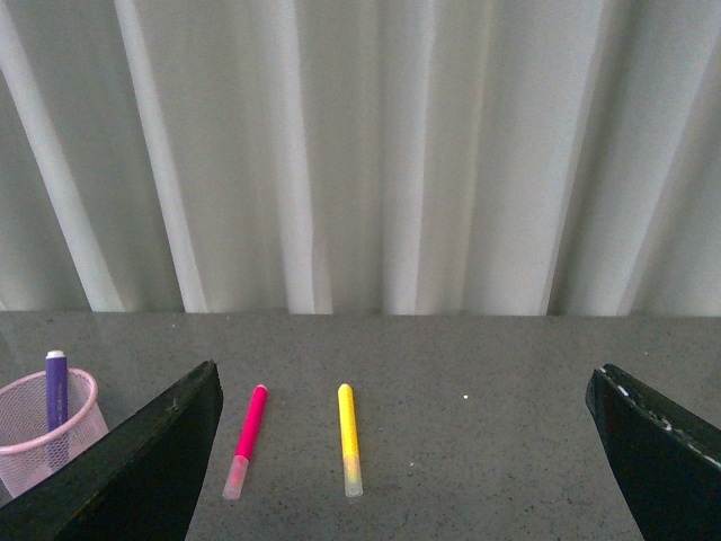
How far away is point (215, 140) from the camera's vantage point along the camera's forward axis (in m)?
0.563

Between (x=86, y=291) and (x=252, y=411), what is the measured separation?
362mm

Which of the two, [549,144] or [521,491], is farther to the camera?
[549,144]

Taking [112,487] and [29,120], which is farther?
[29,120]

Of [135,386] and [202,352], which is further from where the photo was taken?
[202,352]

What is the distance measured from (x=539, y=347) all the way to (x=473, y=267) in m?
0.148

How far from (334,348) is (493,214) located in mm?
280

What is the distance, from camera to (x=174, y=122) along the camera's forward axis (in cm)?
51.9

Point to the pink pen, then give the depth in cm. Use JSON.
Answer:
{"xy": [247, 437], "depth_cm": 44.5}

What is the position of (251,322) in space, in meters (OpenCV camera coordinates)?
(-0.155, 0.067, 0.638)

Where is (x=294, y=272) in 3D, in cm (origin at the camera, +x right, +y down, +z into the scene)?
(-9.5, -0.6, 64.4)

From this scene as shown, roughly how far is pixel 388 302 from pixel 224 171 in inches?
11.50

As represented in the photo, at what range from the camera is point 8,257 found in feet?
2.130

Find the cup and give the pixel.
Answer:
[44,433]

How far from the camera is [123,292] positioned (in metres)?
0.656

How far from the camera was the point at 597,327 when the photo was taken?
61.9 cm

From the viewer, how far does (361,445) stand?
445 mm

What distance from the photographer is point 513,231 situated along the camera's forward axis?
60.5 centimetres

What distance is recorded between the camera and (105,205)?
1.943 ft
